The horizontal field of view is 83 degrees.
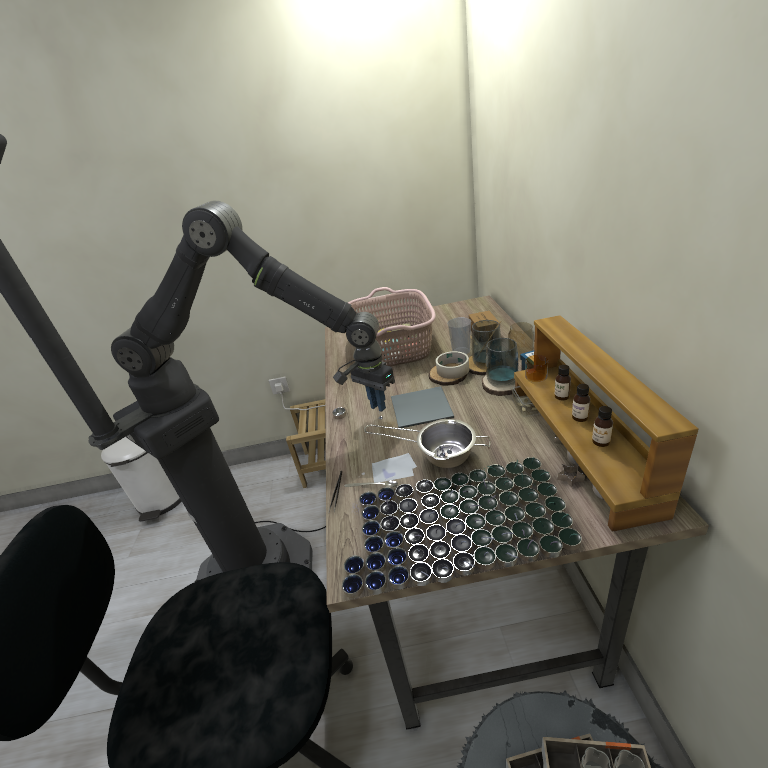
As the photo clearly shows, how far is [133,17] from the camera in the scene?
1.37m

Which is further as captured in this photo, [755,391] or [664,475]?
[664,475]

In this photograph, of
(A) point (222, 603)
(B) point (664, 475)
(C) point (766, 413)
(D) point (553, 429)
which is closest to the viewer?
(C) point (766, 413)

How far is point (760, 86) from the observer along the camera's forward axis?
539 millimetres

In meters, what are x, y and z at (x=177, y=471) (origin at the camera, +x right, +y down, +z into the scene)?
(-0.606, 0.257, 1.274)

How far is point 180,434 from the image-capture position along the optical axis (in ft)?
3.90

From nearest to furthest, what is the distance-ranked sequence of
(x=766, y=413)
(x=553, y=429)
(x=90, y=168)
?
(x=766, y=413) → (x=553, y=429) → (x=90, y=168)

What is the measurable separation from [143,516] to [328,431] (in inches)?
54.46

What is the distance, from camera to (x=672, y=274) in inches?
29.58

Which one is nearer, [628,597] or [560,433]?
[560,433]

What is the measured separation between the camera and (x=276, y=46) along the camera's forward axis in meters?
1.44

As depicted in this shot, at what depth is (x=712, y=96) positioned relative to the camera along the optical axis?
607 mm

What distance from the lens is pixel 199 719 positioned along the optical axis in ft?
2.94

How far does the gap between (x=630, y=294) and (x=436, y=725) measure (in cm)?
123.1

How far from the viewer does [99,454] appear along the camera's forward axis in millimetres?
2188

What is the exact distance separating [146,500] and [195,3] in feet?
6.33

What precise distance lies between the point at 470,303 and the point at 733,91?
1.18 m

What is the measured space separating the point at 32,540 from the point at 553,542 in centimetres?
96.9

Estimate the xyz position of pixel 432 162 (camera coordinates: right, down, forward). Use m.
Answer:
(0.188, -0.858, 1.680)

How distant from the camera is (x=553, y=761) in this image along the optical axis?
2.437 feet

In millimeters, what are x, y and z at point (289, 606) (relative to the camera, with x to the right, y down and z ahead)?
(-234, 552, 1075)

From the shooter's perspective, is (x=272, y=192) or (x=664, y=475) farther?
(x=272, y=192)

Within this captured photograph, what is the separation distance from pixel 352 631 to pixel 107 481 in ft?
5.23
